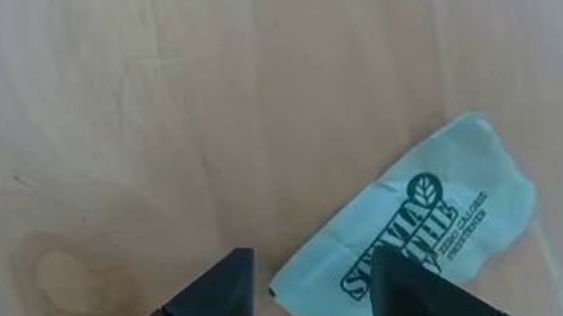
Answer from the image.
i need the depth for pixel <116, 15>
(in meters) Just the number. 0.105
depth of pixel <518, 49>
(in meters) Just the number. 0.125
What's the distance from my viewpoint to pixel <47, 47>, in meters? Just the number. 0.103
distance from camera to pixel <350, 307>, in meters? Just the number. 0.115
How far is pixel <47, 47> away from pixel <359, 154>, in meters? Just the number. 0.074
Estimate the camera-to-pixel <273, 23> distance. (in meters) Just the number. 0.112
